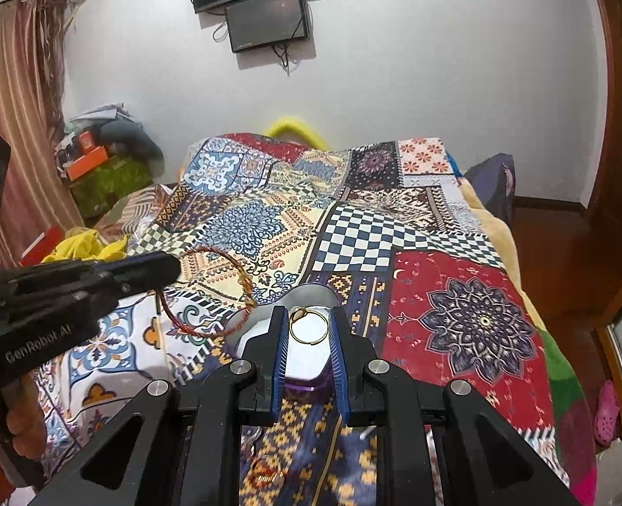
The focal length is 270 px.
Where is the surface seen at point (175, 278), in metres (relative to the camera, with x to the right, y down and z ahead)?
(-0.078, 0.015, 0.142)

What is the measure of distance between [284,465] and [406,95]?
142.5 centimetres

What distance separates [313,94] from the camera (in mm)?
1192

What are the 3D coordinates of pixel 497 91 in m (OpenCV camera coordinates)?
(0.980, -0.832, 0.958)

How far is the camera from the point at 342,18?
2.983 ft

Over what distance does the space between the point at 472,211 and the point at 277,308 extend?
1.517ft

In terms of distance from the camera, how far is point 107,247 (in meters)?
0.552

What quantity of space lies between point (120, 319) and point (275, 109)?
1333mm

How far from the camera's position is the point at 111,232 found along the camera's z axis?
85.6cm

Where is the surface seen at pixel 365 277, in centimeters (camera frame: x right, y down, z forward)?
(5.6, 2.5, 27.1)

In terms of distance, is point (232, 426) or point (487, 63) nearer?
point (232, 426)

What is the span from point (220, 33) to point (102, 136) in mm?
901

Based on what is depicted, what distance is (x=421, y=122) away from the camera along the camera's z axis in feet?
3.881

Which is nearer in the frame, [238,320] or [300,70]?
[238,320]

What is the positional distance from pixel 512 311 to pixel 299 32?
132.4 centimetres

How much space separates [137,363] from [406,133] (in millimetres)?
1427

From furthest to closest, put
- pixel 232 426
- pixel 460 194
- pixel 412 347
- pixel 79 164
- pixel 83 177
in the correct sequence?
pixel 83 177, pixel 79 164, pixel 460 194, pixel 412 347, pixel 232 426

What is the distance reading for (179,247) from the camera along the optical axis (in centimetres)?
34.7

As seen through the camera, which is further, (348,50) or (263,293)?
(348,50)

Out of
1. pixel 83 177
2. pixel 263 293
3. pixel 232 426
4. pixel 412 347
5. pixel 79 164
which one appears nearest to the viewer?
pixel 232 426

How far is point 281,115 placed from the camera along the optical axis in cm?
129.1

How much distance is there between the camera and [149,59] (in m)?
1.091

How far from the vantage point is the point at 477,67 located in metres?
0.911
